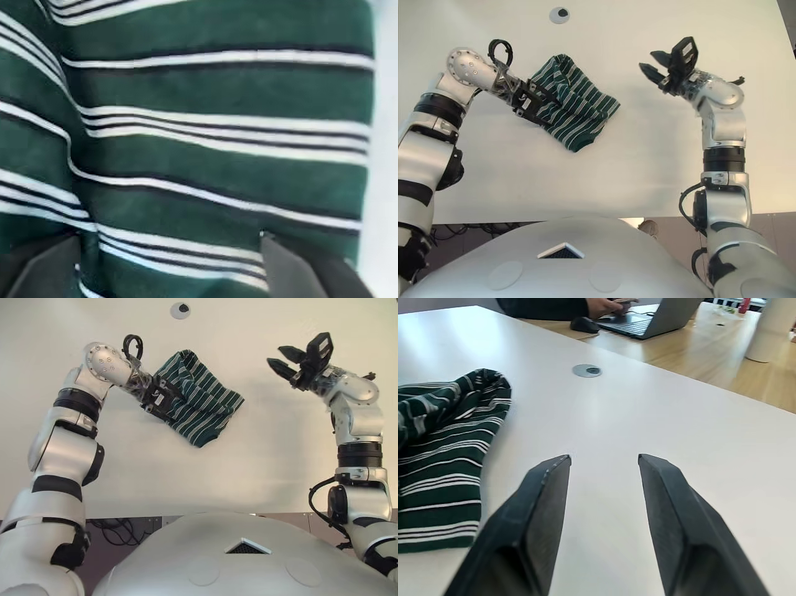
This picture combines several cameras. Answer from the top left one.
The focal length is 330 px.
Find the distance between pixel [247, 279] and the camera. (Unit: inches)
roughly 3.7 in

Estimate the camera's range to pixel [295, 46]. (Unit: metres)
roughly 0.098 m

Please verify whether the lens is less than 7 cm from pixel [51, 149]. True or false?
false

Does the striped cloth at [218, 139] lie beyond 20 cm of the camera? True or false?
false

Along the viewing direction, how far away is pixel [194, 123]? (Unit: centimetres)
roughly 10.3 cm

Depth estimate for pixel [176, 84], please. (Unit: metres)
roughly 0.104 m

